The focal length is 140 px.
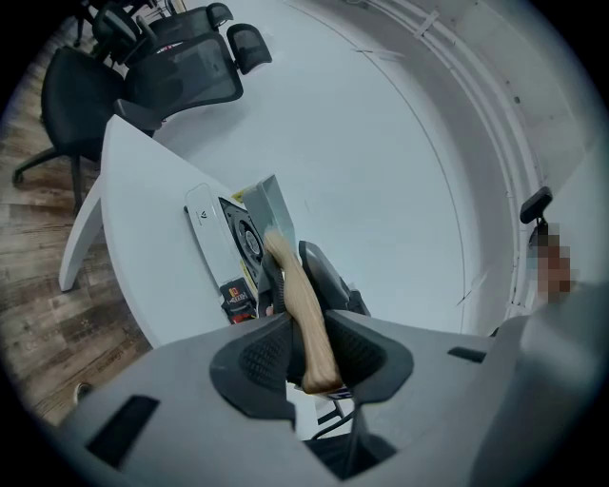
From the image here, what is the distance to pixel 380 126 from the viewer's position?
2.512 ft

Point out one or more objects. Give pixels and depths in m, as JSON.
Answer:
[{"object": "wooden handle", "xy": [303, 308], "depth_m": 0.095}]

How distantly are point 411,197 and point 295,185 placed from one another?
0.78 meters

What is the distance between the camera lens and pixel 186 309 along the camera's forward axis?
0.18 metres

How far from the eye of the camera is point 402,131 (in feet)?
2.58

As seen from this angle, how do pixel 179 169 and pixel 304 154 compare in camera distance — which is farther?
pixel 304 154

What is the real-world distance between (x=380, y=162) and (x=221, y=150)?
3.149ft

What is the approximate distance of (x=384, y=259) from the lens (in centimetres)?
82.9

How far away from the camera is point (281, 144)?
0.71 metres

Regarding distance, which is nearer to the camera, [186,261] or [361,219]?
[186,261]

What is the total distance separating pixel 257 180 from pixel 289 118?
0.45m

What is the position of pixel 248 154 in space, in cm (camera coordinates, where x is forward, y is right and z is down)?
(69.6, -31.2, -49.0)

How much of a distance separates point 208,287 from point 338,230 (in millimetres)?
666

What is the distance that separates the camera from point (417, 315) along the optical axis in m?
0.91

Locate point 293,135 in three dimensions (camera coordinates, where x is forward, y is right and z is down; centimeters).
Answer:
(71.5, -6.7, -61.8)

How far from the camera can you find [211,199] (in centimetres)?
27.1

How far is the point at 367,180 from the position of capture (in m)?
0.78
